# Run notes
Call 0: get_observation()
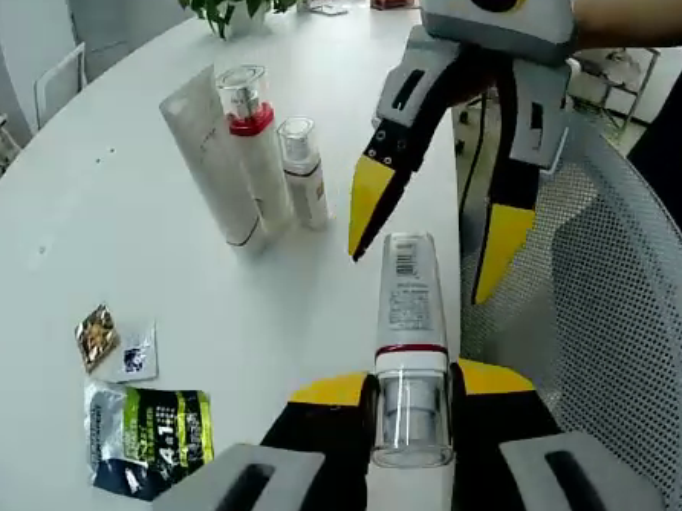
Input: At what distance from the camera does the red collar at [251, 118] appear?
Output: 24.6 centimeters.
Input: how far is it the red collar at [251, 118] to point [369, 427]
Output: Looks like 24.3 centimeters.
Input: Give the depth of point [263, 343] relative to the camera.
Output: The camera is 27.6 centimeters from point [263, 343].
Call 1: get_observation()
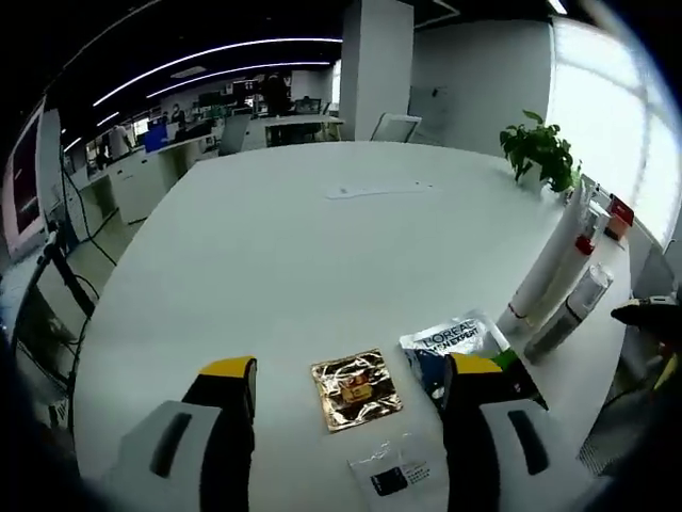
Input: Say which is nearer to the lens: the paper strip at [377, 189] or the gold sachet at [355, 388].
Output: The gold sachet is closest.
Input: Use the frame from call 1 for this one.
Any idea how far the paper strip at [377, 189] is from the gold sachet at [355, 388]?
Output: The distance is about 42.3 centimeters.
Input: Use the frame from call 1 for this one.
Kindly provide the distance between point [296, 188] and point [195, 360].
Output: It comes to 41.0 centimeters.
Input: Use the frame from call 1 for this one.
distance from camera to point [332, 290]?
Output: It's about 25.5 centimeters away.
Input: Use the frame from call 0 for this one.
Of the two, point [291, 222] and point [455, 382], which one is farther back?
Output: Point [291, 222] is the farther one.
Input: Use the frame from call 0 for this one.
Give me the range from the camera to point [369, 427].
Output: Looks like 8.7 centimeters.
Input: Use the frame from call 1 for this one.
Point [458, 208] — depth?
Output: The depth is 44.6 centimeters.
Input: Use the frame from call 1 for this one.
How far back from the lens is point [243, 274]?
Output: Around 26.7 centimeters.
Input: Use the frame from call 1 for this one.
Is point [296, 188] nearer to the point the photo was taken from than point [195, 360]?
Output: no
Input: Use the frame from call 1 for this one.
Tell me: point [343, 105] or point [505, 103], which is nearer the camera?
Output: That would be point [505, 103].
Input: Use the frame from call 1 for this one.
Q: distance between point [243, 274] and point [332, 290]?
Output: My estimate is 11.8 centimeters.
